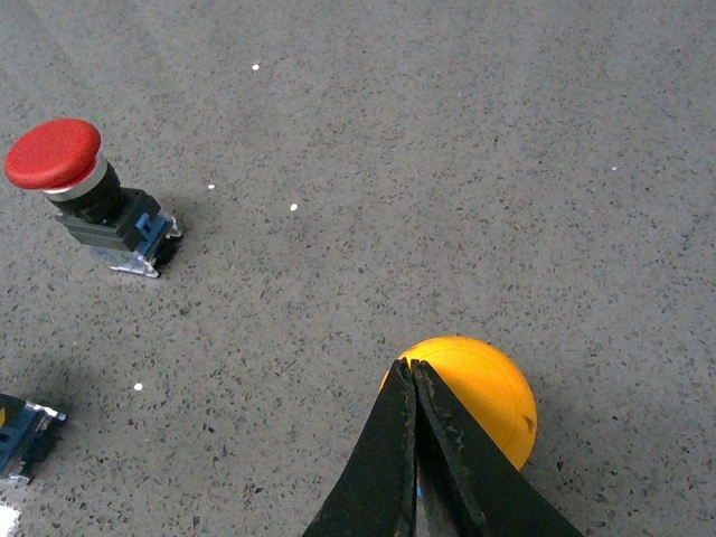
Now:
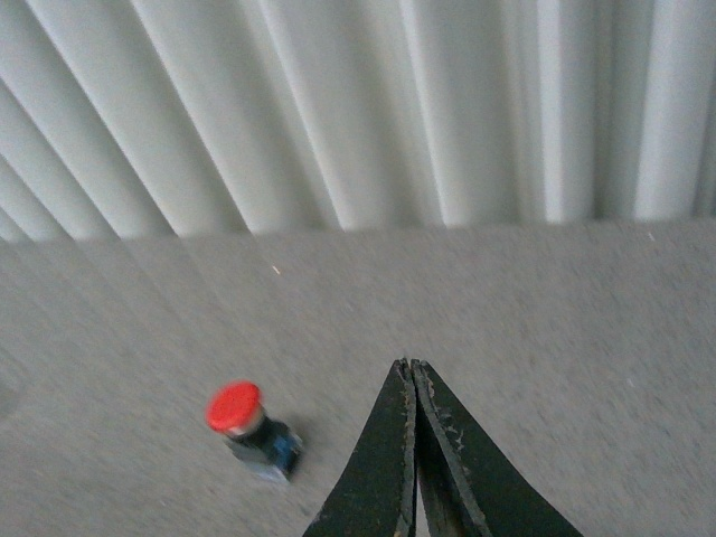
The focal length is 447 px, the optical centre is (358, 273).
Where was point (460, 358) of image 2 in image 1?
[402, 133]
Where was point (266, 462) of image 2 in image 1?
[123, 247]
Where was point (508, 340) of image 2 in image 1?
[467, 115]
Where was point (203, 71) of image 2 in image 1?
out of view
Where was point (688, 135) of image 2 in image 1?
out of view
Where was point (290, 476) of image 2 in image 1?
[164, 269]
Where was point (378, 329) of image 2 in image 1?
[295, 96]
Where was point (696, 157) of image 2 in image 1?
out of view
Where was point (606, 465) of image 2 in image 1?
[578, 260]
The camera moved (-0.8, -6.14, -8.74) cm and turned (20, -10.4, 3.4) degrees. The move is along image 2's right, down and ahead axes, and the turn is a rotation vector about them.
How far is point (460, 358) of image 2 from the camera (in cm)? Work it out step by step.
Same point in image 1: (402, 133)
Lens distortion: small
With the camera's turn undone = (402, 133) rotated by (-20, 10.4, -3.4) degrees = (479, 287)
Disparity in y = 287 − 358 = -71 px
Pixels from centre = 287 − 273 = 14 px
Depth = (focal length × move down − pixels from centre × move ahead) ÷ disparity = (447 × (-6.14) − 14 × (-8.74)) ÷ (-71) = (-2744.58 − (-122.36)) ÷ (-71) = -2622.22 ÷ (-71) = 36.9 cm
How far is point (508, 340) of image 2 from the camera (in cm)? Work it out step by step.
Same point in image 1: (467, 115)
Lens distortion: small
With the camera's turn undone = (467, 115) rotated by (-20, 10.4, -3.4) degrees = (543, 265)
Disparity in y = 265 − 340 = -75 px
Pixels from centre = 265 − 273 = -8 px
Depth = (focal length × move down − pixels from centre × move ahead) ÷ disparity = (447 × (-6.14) − (-8) × (-8.74)) ÷ (-75) = (-2744.58 − 69.92) ÷ (-75) = -2814.5 ÷ (-75) = 37.5 cm
